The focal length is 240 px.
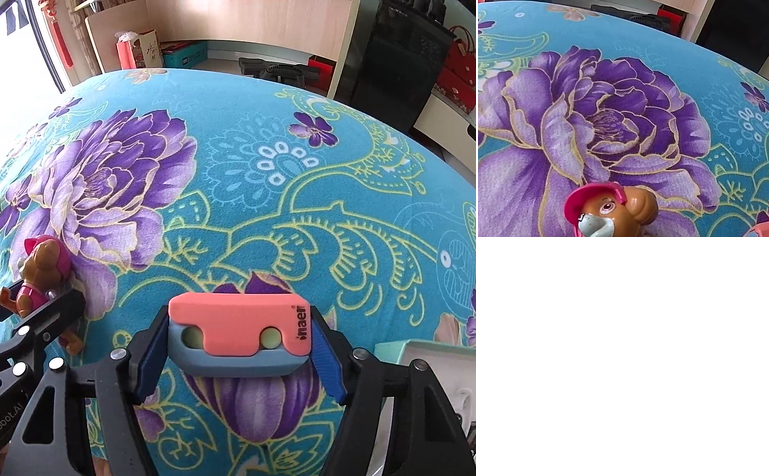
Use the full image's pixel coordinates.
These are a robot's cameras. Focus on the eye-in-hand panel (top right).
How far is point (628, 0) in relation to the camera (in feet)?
4.480

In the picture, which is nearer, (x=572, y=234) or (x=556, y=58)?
(x=572, y=234)

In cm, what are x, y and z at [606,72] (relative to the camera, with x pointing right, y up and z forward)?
(-1.5, 4.4, 22.0)

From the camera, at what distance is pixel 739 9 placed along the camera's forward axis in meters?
0.951

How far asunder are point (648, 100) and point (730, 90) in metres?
0.109

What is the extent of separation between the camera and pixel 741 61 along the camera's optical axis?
1.117m

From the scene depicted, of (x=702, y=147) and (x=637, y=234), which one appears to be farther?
(x=702, y=147)

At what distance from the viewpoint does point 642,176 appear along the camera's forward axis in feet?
0.491

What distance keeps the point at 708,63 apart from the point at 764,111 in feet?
0.290

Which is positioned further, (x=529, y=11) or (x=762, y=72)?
(x=762, y=72)

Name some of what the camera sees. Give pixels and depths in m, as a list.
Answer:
- flowered bedspread (576, 126): 0.166 m

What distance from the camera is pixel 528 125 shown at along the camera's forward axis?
157 mm

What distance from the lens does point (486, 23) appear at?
0.261 metres

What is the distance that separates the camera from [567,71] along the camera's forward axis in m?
0.208

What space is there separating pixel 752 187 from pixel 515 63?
234 mm

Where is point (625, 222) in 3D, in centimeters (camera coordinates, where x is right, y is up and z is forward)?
(0.1, -4.4, 9.3)

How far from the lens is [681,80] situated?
9.32 inches

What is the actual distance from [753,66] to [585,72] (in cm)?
117.5
